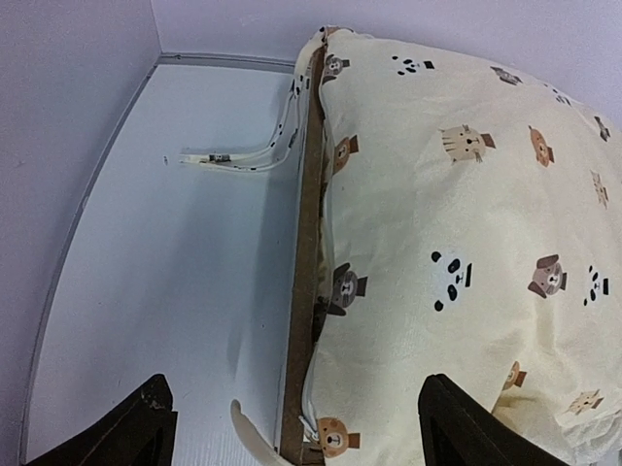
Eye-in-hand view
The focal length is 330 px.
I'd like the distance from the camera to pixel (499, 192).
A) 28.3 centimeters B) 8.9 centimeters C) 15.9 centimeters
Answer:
C
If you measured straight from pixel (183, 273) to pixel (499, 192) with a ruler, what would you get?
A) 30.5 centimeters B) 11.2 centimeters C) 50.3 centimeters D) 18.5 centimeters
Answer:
A
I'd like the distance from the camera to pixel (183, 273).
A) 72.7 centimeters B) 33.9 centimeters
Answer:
B
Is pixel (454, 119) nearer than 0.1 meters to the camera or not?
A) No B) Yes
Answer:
A
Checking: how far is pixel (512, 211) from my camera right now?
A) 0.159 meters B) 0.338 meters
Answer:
A
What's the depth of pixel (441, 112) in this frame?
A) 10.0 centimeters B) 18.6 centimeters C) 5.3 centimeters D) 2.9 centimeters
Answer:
B
